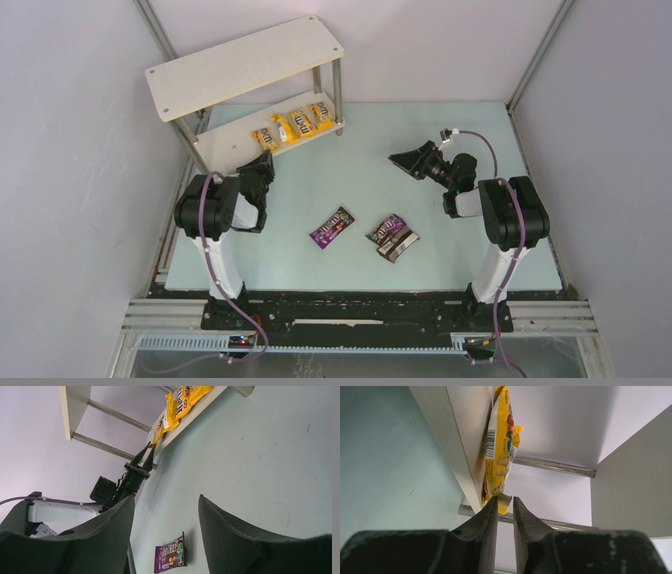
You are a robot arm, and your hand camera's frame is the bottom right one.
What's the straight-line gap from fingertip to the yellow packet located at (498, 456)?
4.2 centimeters

